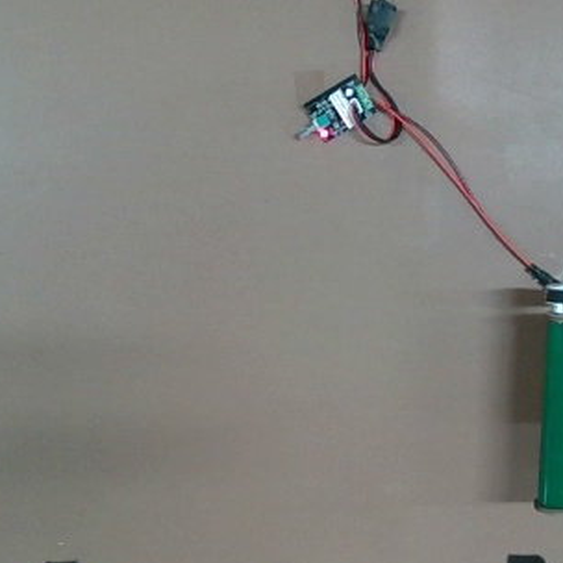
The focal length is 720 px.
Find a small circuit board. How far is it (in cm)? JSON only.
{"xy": [345, 104], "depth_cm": 57.3}
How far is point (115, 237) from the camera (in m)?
0.59
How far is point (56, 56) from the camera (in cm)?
56.5
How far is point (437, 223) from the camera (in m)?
0.60
